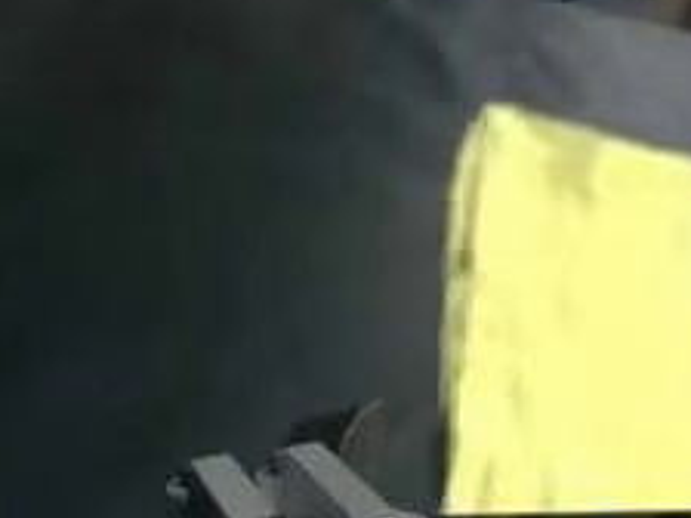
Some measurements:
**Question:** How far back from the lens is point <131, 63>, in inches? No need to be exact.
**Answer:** 21 in

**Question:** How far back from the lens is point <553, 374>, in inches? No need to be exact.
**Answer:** 15 in

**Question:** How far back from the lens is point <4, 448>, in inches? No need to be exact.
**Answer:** 14 in

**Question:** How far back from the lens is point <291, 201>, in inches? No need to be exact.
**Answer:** 18 in

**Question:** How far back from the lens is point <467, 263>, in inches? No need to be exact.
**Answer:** 17 in

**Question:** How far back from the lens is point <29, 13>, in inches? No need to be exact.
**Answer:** 21 in

